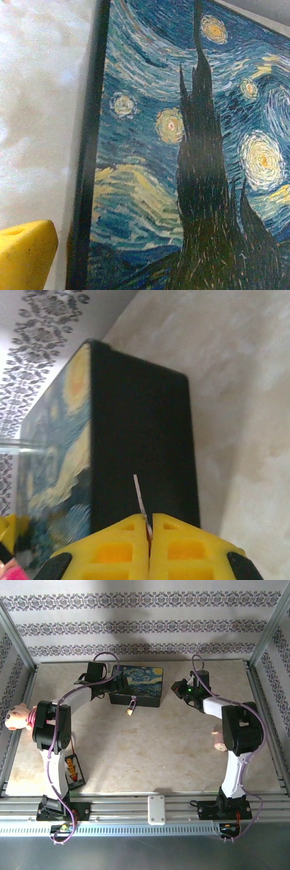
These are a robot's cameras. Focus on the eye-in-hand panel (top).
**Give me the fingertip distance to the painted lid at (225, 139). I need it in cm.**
4.8 centimetres

